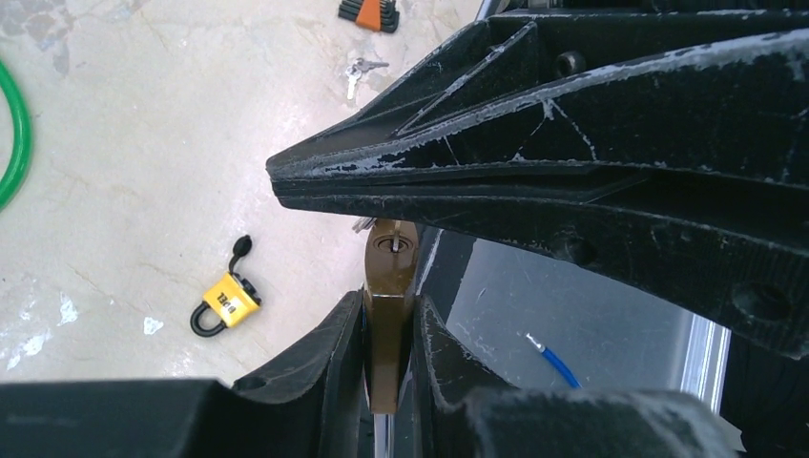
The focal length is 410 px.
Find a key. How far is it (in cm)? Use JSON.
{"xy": [352, 72], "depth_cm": 51.4}
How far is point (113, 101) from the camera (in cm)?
41.6
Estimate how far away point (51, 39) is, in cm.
40.5
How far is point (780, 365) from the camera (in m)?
0.707
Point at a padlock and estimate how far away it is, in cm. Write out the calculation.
Position in the image: (231, 298)
Opposite edges: (218, 282), (258, 307)
Size in pixels = √((258 - 218)² + (307 - 282)²) = 47 px
Physical size ≈ 4.6 cm
Distance = focal length × physical size / size in pixels = 410 × 4.6 / 47 = 40.1 cm
